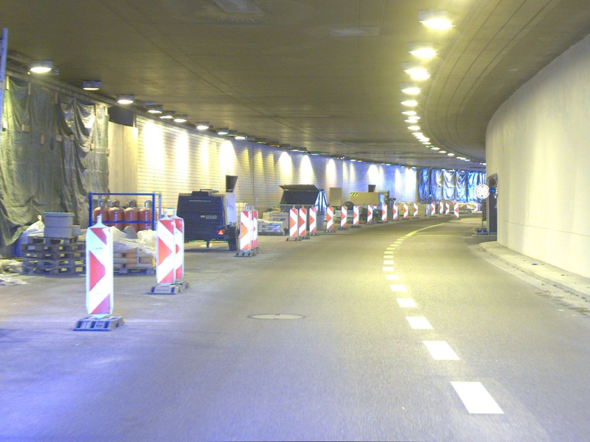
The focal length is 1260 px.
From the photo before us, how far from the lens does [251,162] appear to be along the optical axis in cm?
6080

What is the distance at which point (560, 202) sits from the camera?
27145 millimetres

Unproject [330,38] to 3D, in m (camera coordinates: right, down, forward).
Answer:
(0.64, -3.28, 22.85)

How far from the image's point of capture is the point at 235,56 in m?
26.0

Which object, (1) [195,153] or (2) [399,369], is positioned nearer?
(2) [399,369]

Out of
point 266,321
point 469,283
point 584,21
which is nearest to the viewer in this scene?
point 266,321

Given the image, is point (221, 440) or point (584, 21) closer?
point (221, 440)

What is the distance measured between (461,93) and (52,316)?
20.6m

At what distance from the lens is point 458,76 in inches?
1175

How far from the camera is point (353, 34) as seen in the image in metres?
22.3

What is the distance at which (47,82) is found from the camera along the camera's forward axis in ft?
97.6

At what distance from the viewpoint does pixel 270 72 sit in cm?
2954

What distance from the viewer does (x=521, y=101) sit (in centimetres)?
3583

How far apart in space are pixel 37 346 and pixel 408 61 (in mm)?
15454

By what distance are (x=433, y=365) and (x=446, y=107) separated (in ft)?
95.2

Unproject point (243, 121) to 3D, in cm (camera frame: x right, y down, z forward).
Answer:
(-201, -386, 4923)

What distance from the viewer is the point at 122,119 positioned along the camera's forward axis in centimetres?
4105

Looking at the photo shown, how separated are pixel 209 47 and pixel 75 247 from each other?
196 inches

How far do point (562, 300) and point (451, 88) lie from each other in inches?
584

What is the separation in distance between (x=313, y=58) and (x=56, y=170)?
783cm

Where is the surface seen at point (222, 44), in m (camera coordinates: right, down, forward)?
(-1.39, -3.36, 24.14)

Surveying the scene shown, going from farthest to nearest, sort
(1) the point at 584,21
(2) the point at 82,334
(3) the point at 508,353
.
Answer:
(1) the point at 584,21 > (2) the point at 82,334 > (3) the point at 508,353

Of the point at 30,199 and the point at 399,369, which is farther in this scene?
the point at 30,199
